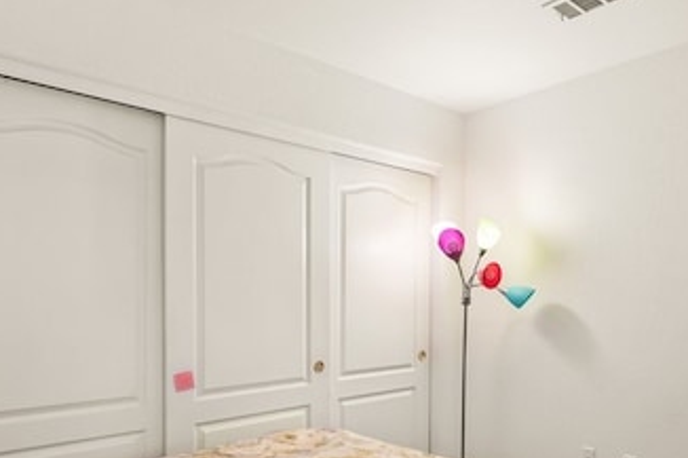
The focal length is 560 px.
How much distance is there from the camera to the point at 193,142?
8.42 ft

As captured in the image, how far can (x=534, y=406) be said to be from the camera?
9.68ft

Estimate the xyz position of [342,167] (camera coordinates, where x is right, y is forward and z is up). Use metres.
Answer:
(0.02, 3.08, 0.30)

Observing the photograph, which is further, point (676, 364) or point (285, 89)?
point (285, 89)

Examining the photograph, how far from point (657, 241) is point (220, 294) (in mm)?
2052

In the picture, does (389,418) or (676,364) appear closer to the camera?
(676,364)

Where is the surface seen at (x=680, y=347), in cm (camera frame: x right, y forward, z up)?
(157, 237, -55)

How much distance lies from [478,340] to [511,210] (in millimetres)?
821

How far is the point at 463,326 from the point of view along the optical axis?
3369 millimetres

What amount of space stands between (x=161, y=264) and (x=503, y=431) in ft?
6.83

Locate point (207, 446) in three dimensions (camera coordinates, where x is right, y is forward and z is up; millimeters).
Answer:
(-578, 2441, -955)

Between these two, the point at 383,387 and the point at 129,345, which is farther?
the point at 383,387

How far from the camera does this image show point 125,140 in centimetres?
244

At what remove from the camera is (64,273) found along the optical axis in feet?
7.31

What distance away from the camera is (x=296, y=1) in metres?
2.44

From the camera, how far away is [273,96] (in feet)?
9.18

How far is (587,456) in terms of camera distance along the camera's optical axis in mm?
2648

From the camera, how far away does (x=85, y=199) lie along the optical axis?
231 cm

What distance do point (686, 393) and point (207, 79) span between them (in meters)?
2.56

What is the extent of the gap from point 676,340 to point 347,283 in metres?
1.67

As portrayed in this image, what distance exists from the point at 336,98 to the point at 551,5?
1147 millimetres
